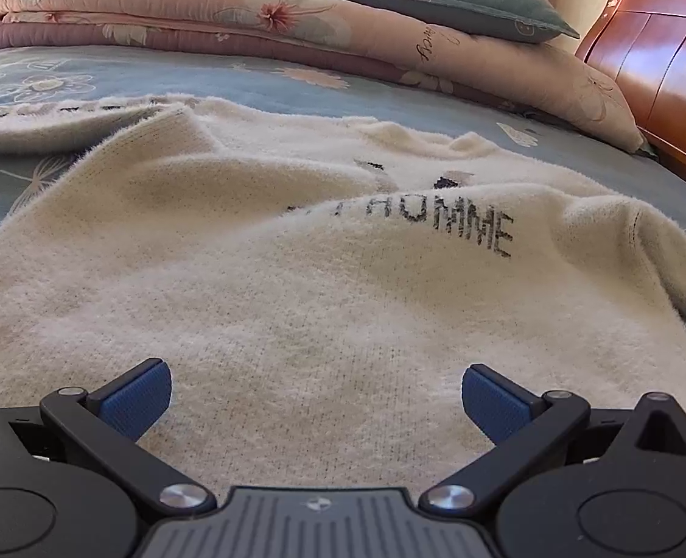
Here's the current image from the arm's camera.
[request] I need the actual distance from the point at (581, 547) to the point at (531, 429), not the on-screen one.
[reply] Somewhere around 3.3cm.
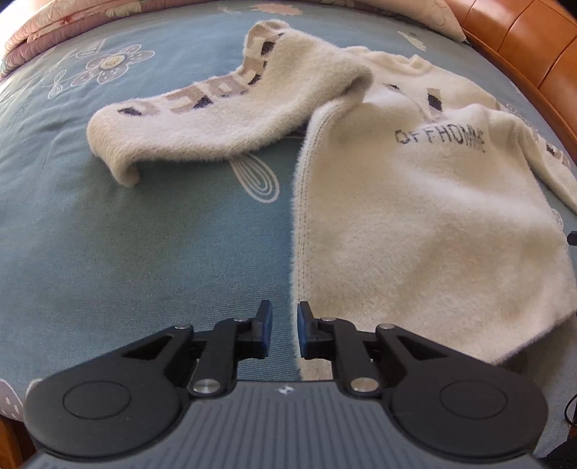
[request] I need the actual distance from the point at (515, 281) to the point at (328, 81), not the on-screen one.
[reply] Somewhere around 28.4cm.
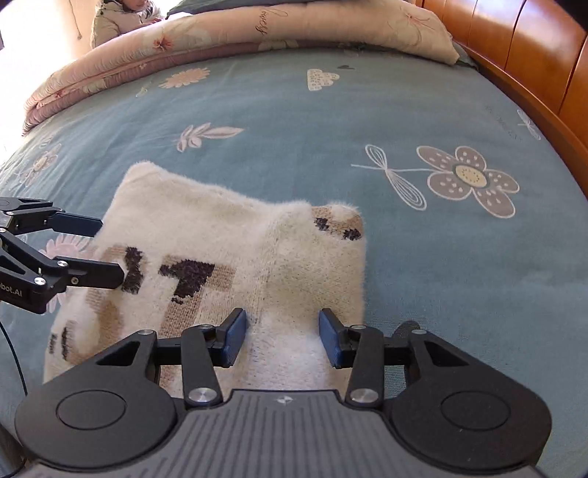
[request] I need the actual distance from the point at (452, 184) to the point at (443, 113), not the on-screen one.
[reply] Somewhere around 22.7cm.
